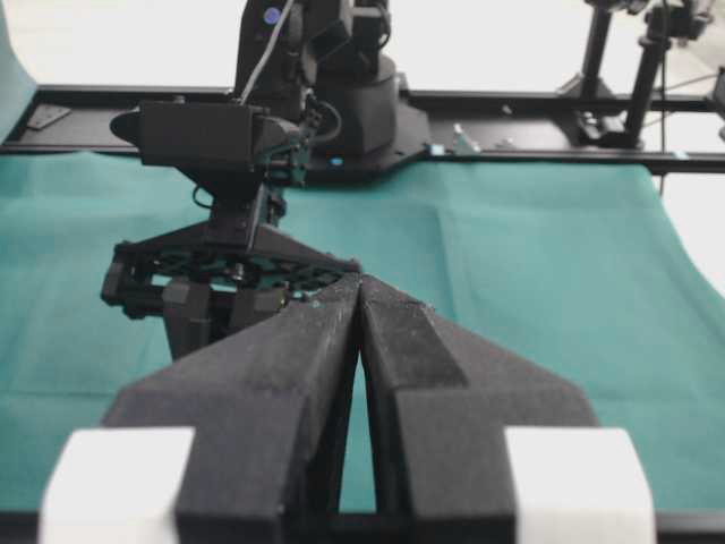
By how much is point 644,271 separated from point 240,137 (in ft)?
1.308

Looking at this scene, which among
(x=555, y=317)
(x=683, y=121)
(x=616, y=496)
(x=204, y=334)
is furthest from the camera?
(x=683, y=121)

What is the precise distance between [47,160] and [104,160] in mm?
55

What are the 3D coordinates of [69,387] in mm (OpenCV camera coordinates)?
(-186, 80, 479)

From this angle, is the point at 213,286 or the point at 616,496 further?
the point at 213,286

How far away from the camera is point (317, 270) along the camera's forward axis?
1.166 ft

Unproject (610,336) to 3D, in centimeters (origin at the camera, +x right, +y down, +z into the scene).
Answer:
(19.1, 5.0, 52.7)

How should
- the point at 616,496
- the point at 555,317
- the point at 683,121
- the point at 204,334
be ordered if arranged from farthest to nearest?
the point at 683,121 > the point at 555,317 > the point at 204,334 > the point at 616,496

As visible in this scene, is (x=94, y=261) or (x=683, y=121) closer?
(x=94, y=261)

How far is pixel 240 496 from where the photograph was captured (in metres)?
0.051

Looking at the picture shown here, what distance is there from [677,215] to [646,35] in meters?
0.191

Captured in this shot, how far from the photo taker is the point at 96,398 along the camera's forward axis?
0.472 m

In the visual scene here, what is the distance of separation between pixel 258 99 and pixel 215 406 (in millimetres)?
400

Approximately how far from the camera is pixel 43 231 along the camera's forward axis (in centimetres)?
61.3

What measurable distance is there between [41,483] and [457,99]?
1.954ft

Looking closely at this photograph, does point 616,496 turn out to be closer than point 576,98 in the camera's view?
Yes

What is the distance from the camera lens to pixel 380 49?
2.152 ft

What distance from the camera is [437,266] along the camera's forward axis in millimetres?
584

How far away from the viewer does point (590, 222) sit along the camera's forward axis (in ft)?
2.107

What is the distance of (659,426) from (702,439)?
2.7 cm

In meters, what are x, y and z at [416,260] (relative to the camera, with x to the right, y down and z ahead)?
(0.055, -0.006, 0.591)

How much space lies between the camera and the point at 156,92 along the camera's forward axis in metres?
0.810

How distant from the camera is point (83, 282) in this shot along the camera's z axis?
564 mm
